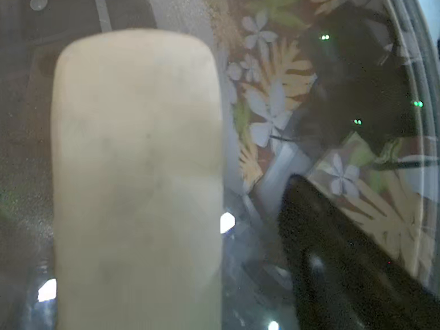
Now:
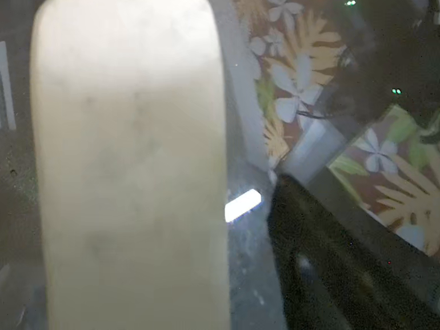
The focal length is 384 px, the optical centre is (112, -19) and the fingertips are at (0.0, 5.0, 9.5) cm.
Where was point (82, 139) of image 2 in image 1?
[97, 177]
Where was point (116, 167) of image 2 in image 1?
[127, 202]
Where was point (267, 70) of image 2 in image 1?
[242, 95]
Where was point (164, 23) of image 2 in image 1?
[174, 71]
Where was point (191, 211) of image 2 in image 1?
[192, 238]
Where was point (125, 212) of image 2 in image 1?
[134, 242]
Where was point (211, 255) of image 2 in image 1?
[204, 281]
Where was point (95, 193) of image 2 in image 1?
[107, 226]
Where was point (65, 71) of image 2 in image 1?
[84, 114]
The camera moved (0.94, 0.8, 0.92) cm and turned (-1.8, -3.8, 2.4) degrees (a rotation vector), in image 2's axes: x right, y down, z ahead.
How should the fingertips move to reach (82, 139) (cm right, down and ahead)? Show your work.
Match in image 1: (97, 177)
Lens distortion: small
Without the rotation = (97, 177) rotated by (1.8, 3.8, -2.4) degrees = (130, 162)
Disparity in x = 130 - 82 = 48 px
Pixels from centre = 130 - 112 = 18 px
Depth = (focal length * move right - pixels from centre * move ahead) / disparity = (384 * 0.94 - 18 * 0.92) / 48 = (360.96 - 16.56) / 48 = 344.4 / 48 = 7.2 cm
Right of the camera: about -0.6 cm
Down from the camera: about 2.8 cm
Offset = (right, down, depth) - fingertips = (-0.6, 2.8, 7.2) - (0.0, 5.0, 9.5) = (-0.6, -2.2, -2.3) cm
Between the fingers? no
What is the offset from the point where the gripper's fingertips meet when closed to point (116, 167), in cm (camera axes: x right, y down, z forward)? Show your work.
Match in image 1: (127, 202)
Lens distortion: small
Without the rotation = (127, 202) rotated by (1.8, 3.8, -2.4) degrees = (161, 186)
Disparity in x = 161 - 116 = 45 px
Pixels from centre = 161 - 112 = 49 px
Depth = (focal length * move right - pixels from centre * move ahead) / disparity = (384 * 0.94 - 49 * 0.92) / 45 = (360.96 - 45.08) / 45 = 315.88 / 45 = 7.0 cm
Right of the camera: about 0.1 cm
Down from the camera: about 3.2 cm
Offset = (right, down, depth) - fingertips = (0.1, 3.2, 7.0) - (0.0, 5.0, 9.5) = (0.1, -1.8, -2.5) cm
Between the fingers? no
